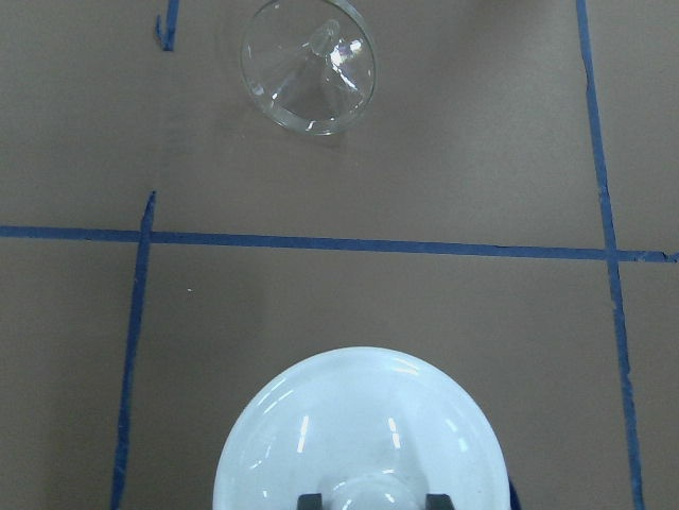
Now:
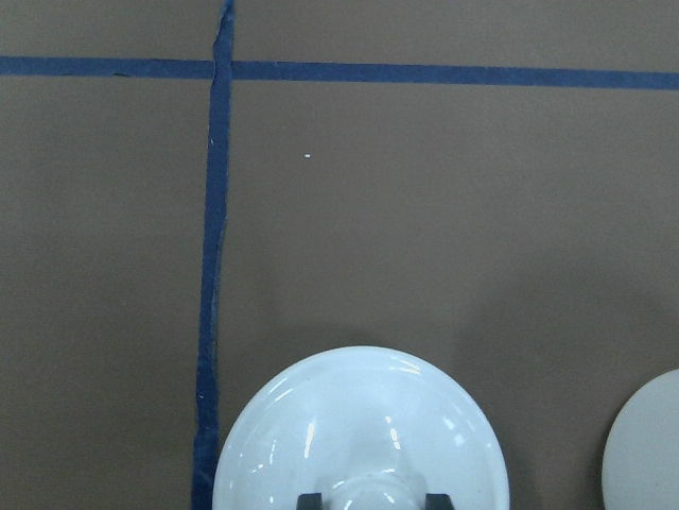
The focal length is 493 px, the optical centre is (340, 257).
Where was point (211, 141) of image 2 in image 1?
[136, 280]
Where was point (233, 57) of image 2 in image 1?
[153, 229]
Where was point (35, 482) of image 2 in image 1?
[29, 469]
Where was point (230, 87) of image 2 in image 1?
[150, 247]
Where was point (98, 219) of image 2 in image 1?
[70, 325]
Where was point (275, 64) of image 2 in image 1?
[176, 233]
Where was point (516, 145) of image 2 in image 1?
[312, 284]
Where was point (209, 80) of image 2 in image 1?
[137, 242]
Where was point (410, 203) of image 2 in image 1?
[246, 318]
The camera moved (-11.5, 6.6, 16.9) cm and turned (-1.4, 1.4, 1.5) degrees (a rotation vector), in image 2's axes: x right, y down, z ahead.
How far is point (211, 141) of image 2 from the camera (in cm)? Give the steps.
Same point in image 1: (136, 280)
Lens distortion: small
With the camera's turn undone = (136, 280) rotated by (1.4, -1.4, -1.5) degrees = (122, 274)
Disparity in y = 274 - 141 = 133 px
Pixels from centre = 274 - 257 = 17 px
Depth = (focal length · move down - pixels from centre · move ahead) / disparity = (493 · 6.6 - 17 · 16.9) / 133 = (3253.8 - 287.3) / 133 = 2966.5 / 133 = 22.3 cm
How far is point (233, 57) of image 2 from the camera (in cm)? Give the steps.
Same point in image 1: (153, 229)
Lens distortion: small
With the camera's turn undone = (153, 229) rotated by (1.4, -1.4, -1.5) degrees = (138, 222)
Disparity in y = 222 - 57 = 165 px
Pixels from centre = 222 - 257 = -35 px
Depth = (focal length · move down - pixels from centre · move ahead) / disparity = (493 · 6.6 - (-35) · 16.9) / 165 = (3253.8 - (-591.5)) / 165 = 3845.3 / 165 = 23.3 cm
